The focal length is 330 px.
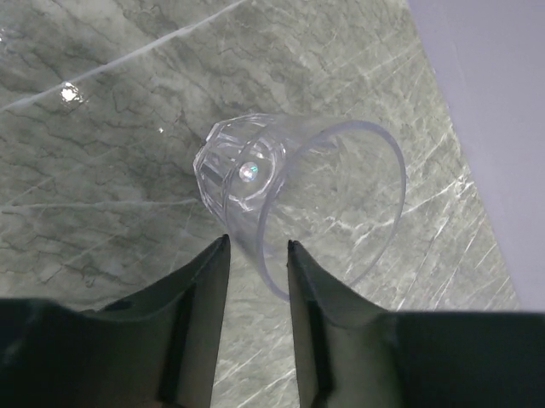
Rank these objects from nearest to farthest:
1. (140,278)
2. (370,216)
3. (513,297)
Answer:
(140,278), (370,216), (513,297)

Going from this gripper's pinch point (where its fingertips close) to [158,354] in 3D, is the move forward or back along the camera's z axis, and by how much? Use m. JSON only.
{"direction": "back", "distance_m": 0.087}

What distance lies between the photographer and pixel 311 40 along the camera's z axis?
0.211 metres

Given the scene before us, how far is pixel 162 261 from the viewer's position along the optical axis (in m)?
0.201

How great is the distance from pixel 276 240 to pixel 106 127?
5.13 inches

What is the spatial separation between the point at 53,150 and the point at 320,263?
0.209 m

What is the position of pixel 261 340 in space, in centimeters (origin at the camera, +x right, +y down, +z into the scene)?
(-0.8, 11.1, 27.5)

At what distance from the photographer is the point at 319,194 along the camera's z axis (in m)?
0.251

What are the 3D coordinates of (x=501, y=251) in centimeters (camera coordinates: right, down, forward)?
(37.6, 7.4, 53.8)

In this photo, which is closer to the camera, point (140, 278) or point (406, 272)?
point (140, 278)

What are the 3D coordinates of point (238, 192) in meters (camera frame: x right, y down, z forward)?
(-0.018, -0.008, 0.185)

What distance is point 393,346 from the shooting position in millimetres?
31

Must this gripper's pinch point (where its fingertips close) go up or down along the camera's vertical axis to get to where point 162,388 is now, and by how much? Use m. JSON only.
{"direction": "down", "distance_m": 0.020}

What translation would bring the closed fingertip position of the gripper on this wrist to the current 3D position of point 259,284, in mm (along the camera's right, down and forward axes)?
(-3, 42, 103)

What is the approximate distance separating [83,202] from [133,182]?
0.084 ft

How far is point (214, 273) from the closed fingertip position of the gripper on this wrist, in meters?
0.037

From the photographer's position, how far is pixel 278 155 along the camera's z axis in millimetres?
187

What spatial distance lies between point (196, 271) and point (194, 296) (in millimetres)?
14

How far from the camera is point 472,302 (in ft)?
1.769

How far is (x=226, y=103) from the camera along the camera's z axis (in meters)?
0.193

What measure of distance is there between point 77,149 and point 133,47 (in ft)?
0.182

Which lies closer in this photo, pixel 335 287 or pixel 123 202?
pixel 335 287

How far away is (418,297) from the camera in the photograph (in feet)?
1.367

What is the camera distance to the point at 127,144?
169 mm

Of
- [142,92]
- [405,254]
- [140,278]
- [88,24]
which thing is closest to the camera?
[88,24]

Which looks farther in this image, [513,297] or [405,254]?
[513,297]
